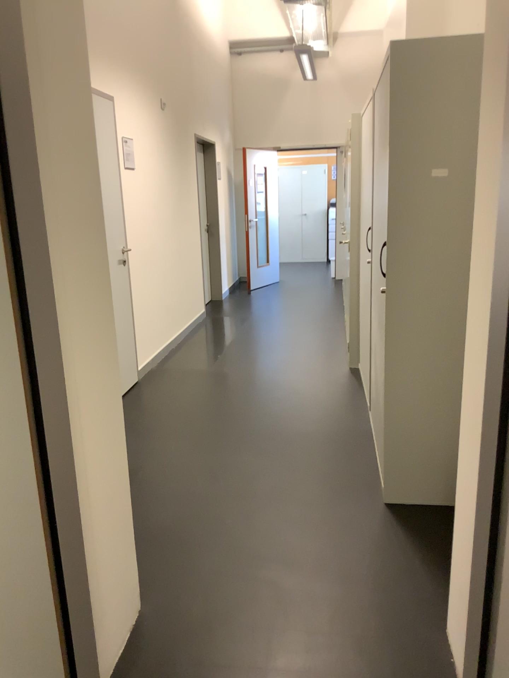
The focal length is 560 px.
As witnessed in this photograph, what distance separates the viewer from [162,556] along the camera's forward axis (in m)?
2.17

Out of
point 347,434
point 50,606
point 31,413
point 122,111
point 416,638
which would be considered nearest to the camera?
point 31,413

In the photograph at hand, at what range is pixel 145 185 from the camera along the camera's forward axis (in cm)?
450

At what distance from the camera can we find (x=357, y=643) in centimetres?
172

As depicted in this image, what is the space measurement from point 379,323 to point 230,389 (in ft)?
5.92

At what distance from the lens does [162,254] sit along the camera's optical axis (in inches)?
190

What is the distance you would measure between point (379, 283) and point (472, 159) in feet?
2.09

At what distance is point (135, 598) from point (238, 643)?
0.38m

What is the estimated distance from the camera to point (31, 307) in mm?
1127

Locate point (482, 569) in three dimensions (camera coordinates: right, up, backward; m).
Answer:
(0.47, -0.49, -1.15)

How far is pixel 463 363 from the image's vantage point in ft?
4.58

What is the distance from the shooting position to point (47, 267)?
1.22 metres

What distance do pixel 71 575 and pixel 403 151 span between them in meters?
1.82

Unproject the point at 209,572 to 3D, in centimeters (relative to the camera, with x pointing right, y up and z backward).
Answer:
(-16, -88, -206)

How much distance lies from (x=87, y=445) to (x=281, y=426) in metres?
1.97

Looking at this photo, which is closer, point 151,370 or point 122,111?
point 122,111

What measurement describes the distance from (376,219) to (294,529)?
1.32 m

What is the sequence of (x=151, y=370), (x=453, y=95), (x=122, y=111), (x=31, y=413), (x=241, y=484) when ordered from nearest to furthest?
(x=31, y=413) < (x=453, y=95) < (x=241, y=484) < (x=122, y=111) < (x=151, y=370)

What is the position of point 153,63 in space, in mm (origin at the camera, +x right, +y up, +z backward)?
(-843, 2270, -4762)

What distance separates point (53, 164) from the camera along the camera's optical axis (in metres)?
1.30

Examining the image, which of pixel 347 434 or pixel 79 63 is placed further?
pixel 347 434

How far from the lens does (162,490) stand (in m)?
2.66

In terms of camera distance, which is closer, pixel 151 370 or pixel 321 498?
pixel 321 498
